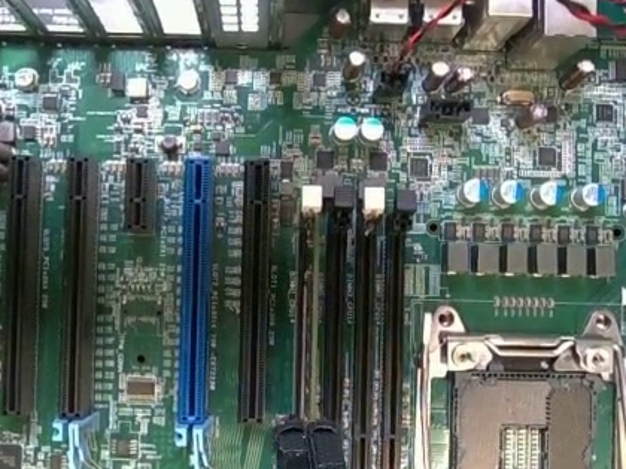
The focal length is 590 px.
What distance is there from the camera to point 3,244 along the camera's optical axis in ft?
0.651

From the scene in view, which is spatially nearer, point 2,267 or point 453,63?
point 2,267

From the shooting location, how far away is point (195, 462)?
18.3cm

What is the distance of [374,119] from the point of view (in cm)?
20.7

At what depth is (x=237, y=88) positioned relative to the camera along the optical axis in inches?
8.36

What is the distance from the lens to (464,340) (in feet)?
0.678

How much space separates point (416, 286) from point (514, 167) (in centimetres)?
5.5

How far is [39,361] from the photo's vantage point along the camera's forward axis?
0.640ft

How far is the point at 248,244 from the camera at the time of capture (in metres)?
0.202

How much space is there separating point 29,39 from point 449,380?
0.192 m

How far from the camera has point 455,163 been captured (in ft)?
0.710

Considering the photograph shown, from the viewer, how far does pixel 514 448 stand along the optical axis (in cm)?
20.7

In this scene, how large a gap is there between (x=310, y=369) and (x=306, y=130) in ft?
0.278

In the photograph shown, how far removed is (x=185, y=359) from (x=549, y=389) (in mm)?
127

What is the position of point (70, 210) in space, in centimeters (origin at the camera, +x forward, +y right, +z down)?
(19.4, -8.2, -0.8)

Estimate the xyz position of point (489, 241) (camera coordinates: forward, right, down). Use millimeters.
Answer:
(214, 62, 3)

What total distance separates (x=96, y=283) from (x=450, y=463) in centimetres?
14.0

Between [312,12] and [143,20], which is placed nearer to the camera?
[143,20]

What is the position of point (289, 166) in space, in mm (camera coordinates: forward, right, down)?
(210, -8, -24)

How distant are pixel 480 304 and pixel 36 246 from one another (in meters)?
0.157
